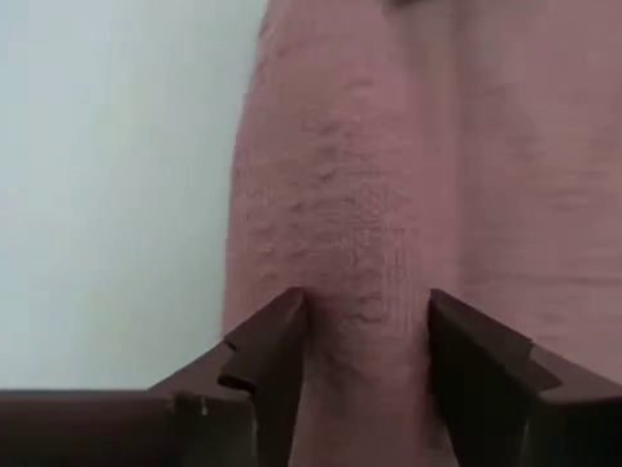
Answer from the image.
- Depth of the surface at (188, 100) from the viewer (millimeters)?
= 196
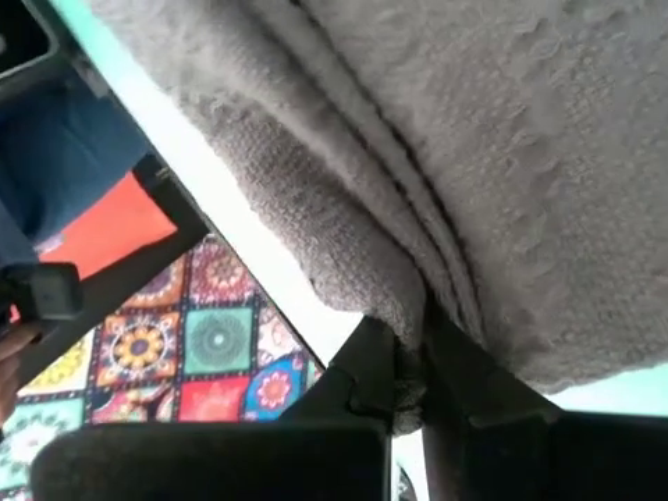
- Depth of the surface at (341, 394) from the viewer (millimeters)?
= 64
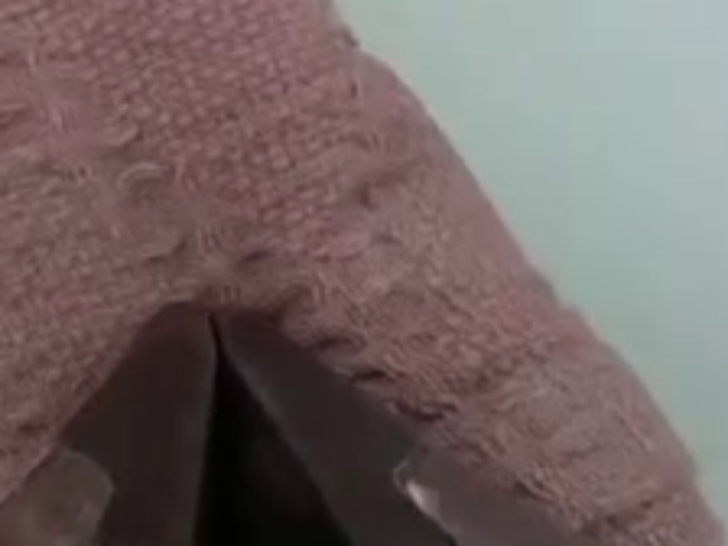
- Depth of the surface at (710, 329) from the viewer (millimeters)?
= 129
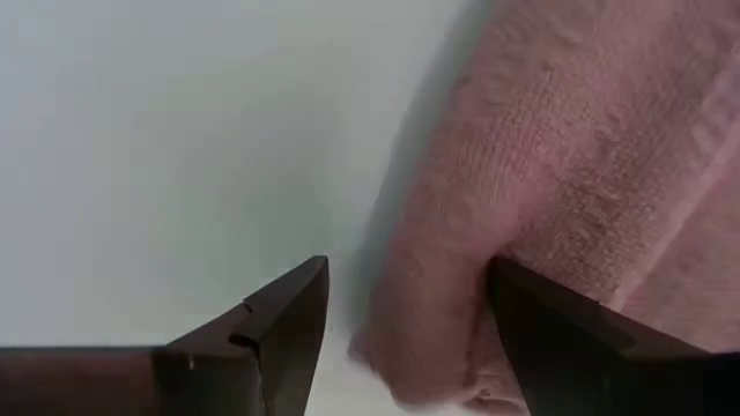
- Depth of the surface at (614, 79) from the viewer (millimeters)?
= 97
